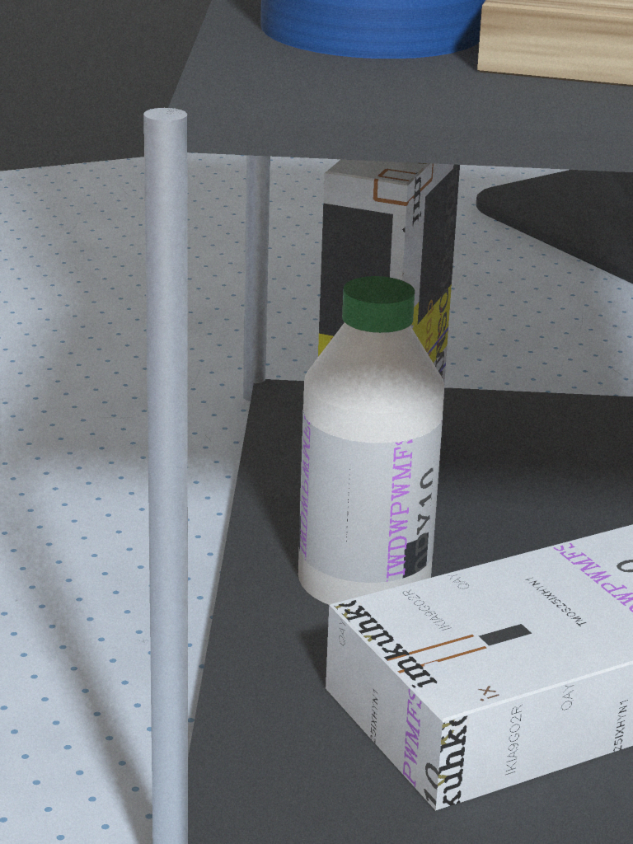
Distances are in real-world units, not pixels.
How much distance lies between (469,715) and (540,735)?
0.127ft

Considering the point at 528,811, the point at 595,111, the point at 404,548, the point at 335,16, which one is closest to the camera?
the point at 595,111

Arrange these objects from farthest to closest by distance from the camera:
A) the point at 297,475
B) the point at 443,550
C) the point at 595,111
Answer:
1. the point at 297,475
2. the point at 443,550
3. the point at 595,111

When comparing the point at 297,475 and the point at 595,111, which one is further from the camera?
the point at 297,475

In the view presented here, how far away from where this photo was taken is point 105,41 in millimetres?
4262

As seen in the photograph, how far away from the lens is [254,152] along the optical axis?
0.516m

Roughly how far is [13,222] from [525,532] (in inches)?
20.59

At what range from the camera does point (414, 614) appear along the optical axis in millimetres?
705

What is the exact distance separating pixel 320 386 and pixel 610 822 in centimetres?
21.5

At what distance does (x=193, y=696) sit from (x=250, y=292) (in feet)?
0.943

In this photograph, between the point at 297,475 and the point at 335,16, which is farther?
the point at 297,475

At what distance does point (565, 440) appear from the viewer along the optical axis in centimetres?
93.5

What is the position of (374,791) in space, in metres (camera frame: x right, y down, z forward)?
(0.022, 0.139, 0.671)

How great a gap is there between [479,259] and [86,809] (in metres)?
0.612

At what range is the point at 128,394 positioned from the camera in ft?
3.260

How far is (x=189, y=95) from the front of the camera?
530 millimetres

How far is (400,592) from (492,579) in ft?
0.132

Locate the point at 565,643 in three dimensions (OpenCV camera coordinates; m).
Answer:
(0.096, 0.086, 0.690)

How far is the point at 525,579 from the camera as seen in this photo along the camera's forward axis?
73.0 cm

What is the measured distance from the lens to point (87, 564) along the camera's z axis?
0.832m

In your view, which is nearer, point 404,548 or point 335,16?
point 335,16

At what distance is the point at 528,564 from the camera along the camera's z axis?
74.2 cm

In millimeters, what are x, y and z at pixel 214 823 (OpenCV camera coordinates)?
(-37, 147, 652)
